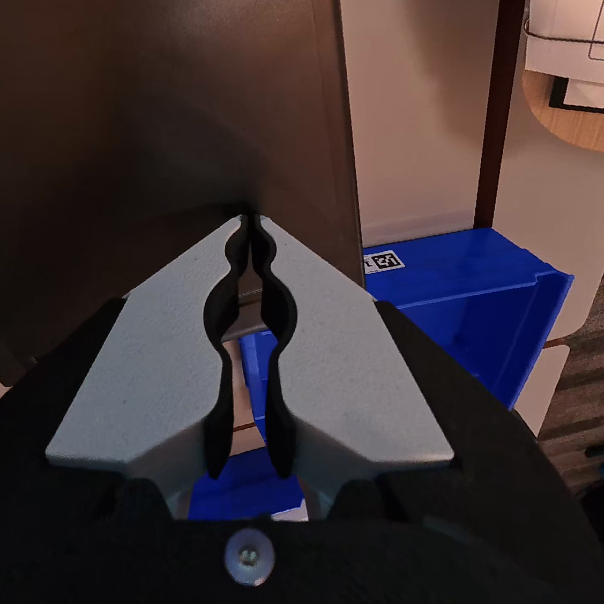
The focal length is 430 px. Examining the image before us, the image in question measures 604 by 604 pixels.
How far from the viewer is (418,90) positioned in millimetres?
356

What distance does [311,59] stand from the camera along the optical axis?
0.392ft

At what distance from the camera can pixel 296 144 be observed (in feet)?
0.45

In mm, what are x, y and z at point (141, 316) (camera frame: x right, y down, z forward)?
(-34, 2, 87)

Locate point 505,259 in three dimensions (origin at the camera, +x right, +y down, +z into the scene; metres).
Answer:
(0.183, -0.045, 0.427)

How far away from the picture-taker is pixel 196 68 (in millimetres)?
112

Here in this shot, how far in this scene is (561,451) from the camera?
290.1cm

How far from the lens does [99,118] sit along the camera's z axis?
113 mm

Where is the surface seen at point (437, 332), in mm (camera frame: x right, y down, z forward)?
(164, 32, 583)

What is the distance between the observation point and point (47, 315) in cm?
15.6

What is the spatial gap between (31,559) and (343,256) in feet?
0.47

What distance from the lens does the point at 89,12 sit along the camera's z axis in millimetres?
96

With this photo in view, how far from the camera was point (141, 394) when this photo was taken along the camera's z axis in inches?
2.84
